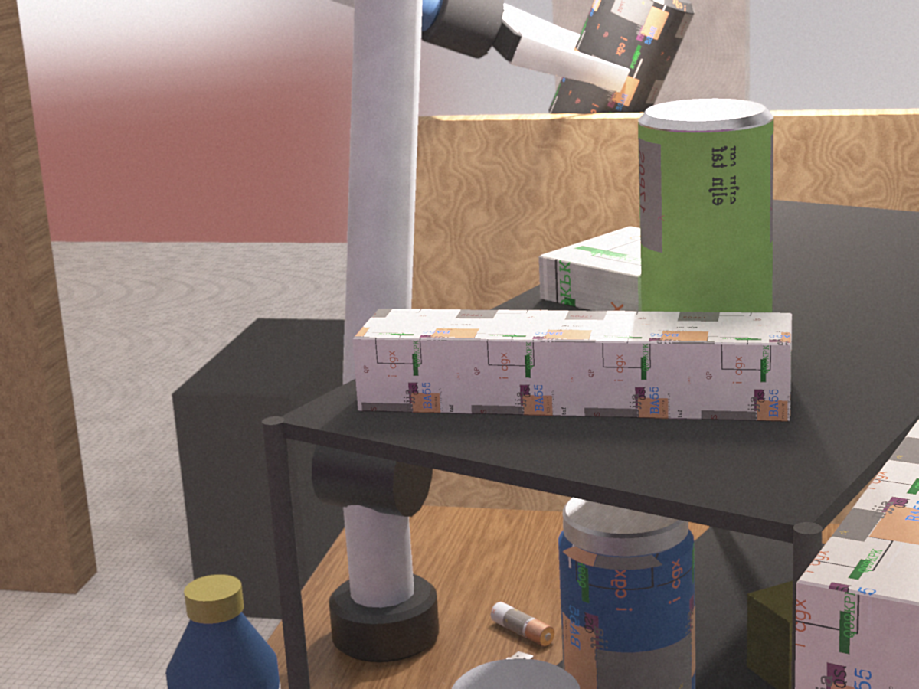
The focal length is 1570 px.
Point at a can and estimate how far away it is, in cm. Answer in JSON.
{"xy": [706, 207], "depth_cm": 75.4}
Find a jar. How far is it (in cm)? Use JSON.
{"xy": [626, 598], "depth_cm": 89.5}
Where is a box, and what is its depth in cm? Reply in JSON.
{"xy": [577, 364], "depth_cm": 71.5}
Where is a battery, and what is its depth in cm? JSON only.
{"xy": [522, 624], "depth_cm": 106.1}
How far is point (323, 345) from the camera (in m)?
3.090
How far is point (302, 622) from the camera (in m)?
0.771
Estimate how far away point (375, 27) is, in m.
0.981
